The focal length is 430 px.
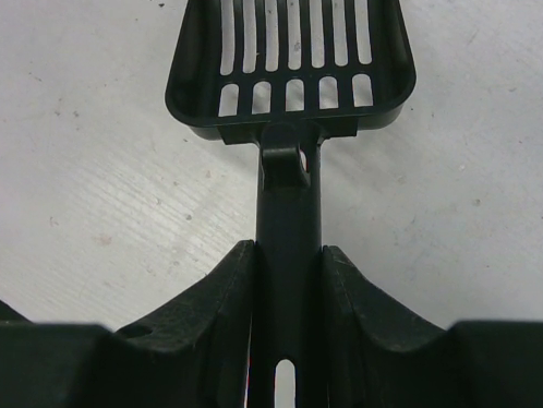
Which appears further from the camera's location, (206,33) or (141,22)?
(141,22)

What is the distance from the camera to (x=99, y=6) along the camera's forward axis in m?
0.25

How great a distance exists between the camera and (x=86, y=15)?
24.8 cm

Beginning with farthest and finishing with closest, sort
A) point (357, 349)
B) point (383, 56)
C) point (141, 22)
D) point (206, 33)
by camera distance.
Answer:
point (141, 22) > point (206, 33) > point (383, 56) > point (357, 349)

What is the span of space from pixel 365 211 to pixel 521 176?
0.09 m

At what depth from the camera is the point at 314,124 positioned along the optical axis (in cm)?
15.7

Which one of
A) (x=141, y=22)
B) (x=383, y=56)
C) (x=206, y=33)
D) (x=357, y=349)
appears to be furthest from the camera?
(x=141, y=22)

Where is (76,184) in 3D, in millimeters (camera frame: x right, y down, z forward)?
(-113, -11, 255)

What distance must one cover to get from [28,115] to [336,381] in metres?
0.24

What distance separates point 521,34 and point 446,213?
105mm

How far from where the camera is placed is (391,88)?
0.18 m

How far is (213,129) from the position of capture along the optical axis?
16.7 centimetres

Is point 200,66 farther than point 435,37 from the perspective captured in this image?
No

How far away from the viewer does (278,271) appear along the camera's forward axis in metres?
0.13

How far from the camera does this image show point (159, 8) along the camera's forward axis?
0.799 ft

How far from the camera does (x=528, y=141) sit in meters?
0.23

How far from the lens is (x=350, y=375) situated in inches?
2.85

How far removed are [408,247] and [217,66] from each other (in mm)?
140

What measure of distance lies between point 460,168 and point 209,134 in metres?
0.14

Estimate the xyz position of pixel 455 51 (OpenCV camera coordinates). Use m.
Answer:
(0.100, -0.083, 0.227)

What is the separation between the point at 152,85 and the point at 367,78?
12.1 centimetres

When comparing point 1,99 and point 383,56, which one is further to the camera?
point 1,99

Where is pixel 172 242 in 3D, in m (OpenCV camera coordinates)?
(-0.056, 0.022, 0.251)
